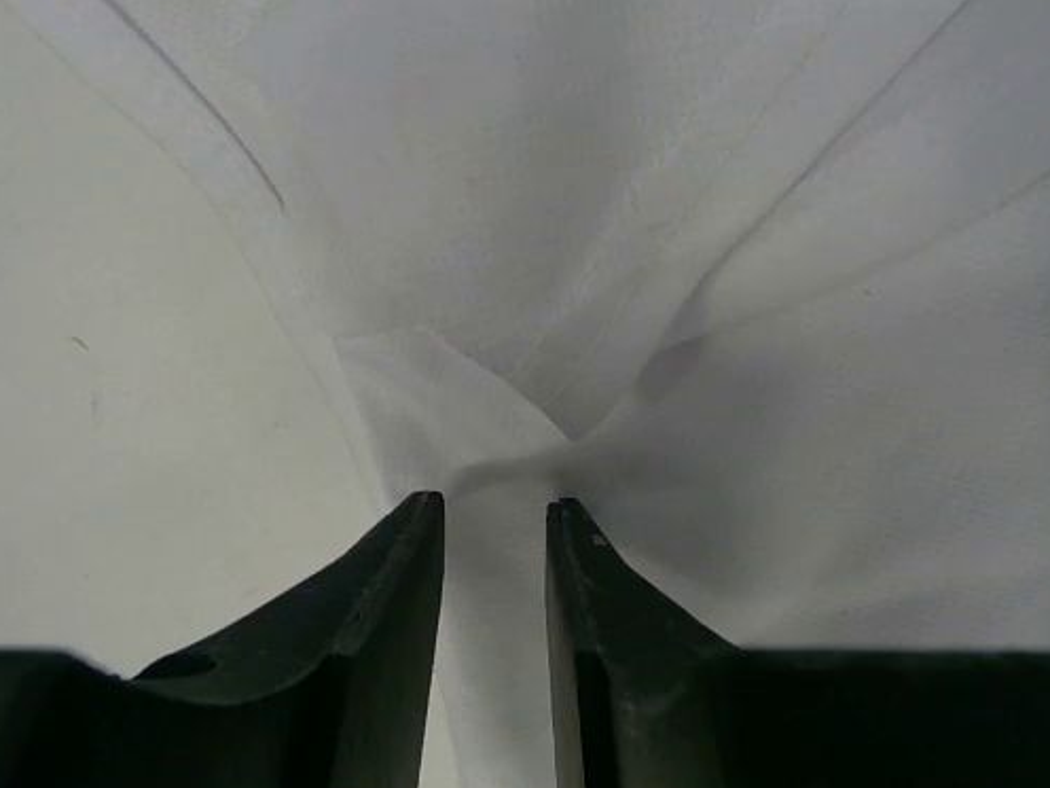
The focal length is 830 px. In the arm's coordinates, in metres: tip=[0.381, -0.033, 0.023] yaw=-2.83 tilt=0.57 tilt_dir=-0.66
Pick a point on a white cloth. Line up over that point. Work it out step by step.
White cloth: at (767, 225)
Spot straight below the gripper: (499, 499)
Gap right in the picture ≈ 0.042 m
Gap up in the picture ≈ 0.054 m
Picture right, in the arm's axes = (cos(yaw), sin(yaw)) = (cos(-2.83), sin(-2.83)) = (-0.952, -0.307)
Picture up, in the arm's axes = (-sin(yaw), cos(yaw)) = (0.307, -0.952)
Move = gap right · picture right + gap up · picture up = 0.042 · (-0.952, -0.307) + 0.054 · (0.307, -0.952) = (-0.023, -0.064) m
Target = tip + move = (0.381, -0.033) + (-0.023, -0.064) = (0.358, -0.097) m
Distance to move = √((-0.023)² + (-0.064)²) = 0.068 m
Lined up before moving (within 0.02 m)? 0.068 ≥ 0.02, so no
